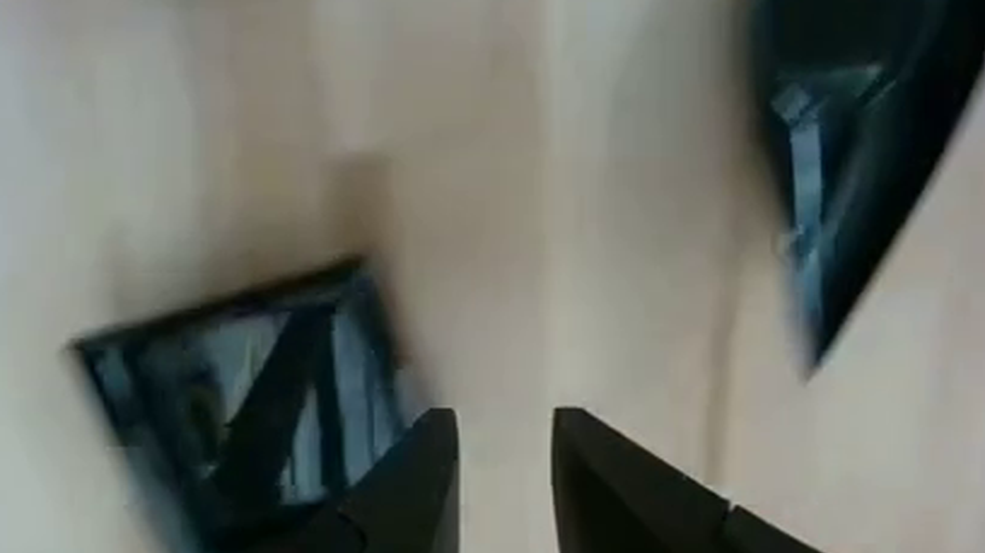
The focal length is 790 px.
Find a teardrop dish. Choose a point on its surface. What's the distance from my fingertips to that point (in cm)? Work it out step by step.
Where the fingertips would meet: at (522, 453), depth ≈ 10.9 cm
Teardrop dish: at (867, 92), depth ≈ 14.6 cm
Forward = object depth - fingertip depth = 14.6 - 10.9 = 3.7 cm
Right of the fingertips ≈ 6.8 cm
Down from the fingertips ≈ -6.1 cm
Total distance = √(forward² + right² + down²) = √(3.7² + 6.8² + (-6.1)²) = 9.9 cm
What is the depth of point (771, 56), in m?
0.15
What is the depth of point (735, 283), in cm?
16.8
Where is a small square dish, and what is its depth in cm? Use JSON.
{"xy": [247, 418], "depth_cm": 16.6}
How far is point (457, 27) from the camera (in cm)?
15.1
